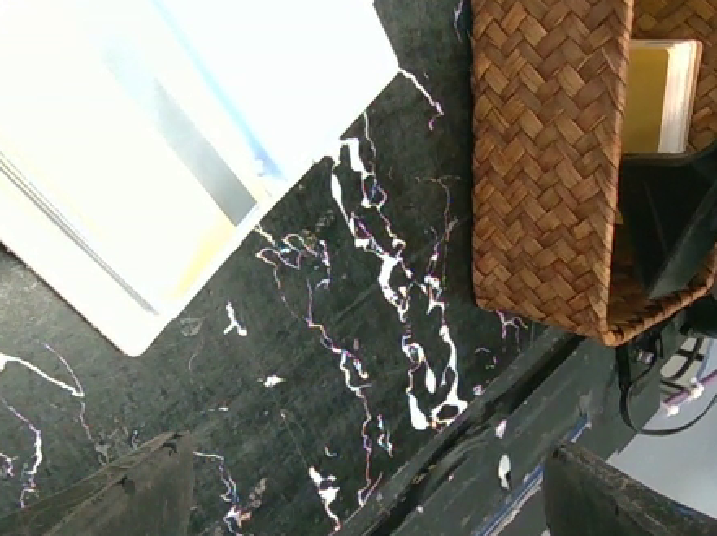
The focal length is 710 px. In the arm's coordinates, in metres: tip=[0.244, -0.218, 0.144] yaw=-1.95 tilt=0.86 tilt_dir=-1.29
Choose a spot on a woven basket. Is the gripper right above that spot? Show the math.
Woven basket: at (558, 17)
Going straight down, the gripper lands at: (110, 310)
Error right in the picture ≈ 0.175 m
Error up in the picture ≈ 0.096 m
Picture right, in the arm's axes = (cos(yaw), sin(yaw)) = (cos(-1.95), sin(-1.95)) = (-0.370, -0.929)
Picture up, in the arm's axes = (-sin(yaw), cos(yaw)) = (0.929, -0.370)
Move = error right * picture right + error up * picture up = 0.175 * (-0.370, -0.929) + 0.096 * (0.929, -0.370) = (0.024, -0.198) m
Target = tip + move = (0.244, -0.218) + (0.024, -0.198) = (0.268, -0.416) m
Length of the move = sqrt(0.024^2 + (-0.198)^2) = 0.199 m
Lined up (within 0.02 m)? 0.199 >= 0.02, so no
